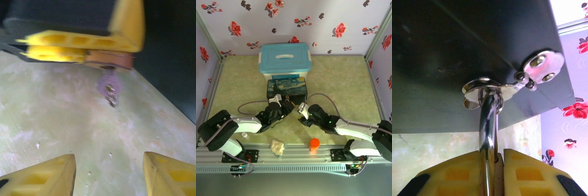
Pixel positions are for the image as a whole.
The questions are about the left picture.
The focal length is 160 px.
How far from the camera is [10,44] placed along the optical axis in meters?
0.082

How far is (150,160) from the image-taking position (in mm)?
77

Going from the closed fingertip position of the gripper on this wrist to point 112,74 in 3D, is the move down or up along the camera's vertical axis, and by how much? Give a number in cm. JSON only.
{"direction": "up", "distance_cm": 5.1}

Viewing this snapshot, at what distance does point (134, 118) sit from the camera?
0.180m

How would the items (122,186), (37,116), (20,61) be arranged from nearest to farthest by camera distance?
(122,186) < (37,116) < (20,61)

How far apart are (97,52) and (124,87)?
11.3cm

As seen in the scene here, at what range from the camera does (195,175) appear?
0.063 meters

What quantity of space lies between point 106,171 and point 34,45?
0.129 m

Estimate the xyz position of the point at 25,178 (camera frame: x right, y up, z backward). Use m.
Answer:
(-0.031, -0.034, -0.069)

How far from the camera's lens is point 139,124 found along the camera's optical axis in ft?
0.582

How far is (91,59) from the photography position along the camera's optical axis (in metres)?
0.089

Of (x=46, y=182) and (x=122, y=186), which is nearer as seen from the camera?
(x=46, y=182)

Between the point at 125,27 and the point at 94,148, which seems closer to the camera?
the point at 125,27

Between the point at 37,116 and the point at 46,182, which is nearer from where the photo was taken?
the point at 46,182

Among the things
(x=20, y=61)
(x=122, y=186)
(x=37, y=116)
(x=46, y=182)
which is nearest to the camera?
(x=46, y=182)

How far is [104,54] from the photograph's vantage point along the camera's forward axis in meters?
0.089

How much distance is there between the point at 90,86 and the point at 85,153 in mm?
78

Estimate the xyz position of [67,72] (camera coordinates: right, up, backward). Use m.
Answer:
(-0.038, 0.032, -0.200)

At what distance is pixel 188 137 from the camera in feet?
0.573

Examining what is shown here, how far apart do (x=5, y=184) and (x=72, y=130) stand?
0.108m

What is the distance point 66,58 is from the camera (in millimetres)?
100

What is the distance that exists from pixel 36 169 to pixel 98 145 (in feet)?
0.322

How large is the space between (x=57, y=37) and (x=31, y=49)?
23 millimetres

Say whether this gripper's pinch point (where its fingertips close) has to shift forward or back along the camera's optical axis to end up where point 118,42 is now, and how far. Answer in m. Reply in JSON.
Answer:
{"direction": "back", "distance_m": 0.017}

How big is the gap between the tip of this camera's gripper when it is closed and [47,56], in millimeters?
73

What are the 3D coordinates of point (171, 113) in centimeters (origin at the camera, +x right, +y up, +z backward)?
(8.8, -1.8, -18.5)

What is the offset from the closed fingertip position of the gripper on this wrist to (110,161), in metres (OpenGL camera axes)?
(0.006, -0.028, -0.067)
